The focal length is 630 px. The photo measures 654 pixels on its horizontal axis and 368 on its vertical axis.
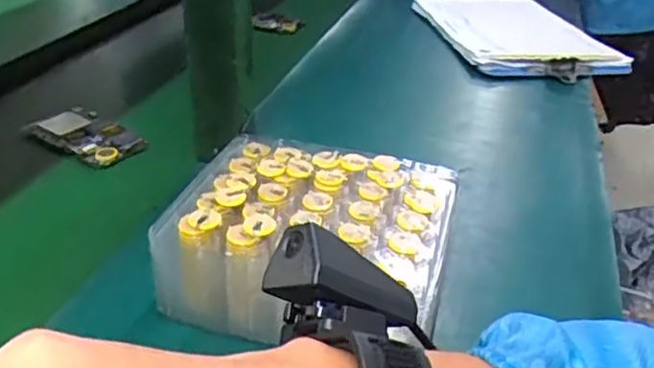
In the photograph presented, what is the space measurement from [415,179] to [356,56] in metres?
0.404

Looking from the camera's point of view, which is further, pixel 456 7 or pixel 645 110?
pixel 645 110

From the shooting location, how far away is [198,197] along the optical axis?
0.406m

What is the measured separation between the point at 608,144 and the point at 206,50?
203.2 cm

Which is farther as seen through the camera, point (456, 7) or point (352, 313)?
point (456, 7)

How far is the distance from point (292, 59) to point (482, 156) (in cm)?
38.3

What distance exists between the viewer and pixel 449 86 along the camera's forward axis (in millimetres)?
768

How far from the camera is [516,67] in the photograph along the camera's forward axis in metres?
0.784

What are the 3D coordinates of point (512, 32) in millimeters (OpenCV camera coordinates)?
(280, -229, 957)

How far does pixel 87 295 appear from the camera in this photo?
416 millimetres

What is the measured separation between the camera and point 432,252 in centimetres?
37.5

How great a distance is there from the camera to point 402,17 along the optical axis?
958mm

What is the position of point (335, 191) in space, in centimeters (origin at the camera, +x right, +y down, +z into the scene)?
(0.5, 0.5, 42.0)

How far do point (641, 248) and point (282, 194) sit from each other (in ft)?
1.550

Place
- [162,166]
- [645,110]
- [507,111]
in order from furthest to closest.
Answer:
[645,110] → [507,111] → [162,166]

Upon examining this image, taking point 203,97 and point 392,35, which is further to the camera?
point 392,35

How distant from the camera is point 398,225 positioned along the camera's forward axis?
0.396m

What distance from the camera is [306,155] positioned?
17.83 inches

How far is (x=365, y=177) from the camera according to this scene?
43.7 centimetres

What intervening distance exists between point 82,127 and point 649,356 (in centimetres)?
53.0

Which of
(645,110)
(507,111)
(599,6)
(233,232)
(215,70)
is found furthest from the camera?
(645,110)

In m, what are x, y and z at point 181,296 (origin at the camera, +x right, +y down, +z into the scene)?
(-0.088, 0.068, 0.385)

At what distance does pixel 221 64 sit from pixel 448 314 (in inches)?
9.78
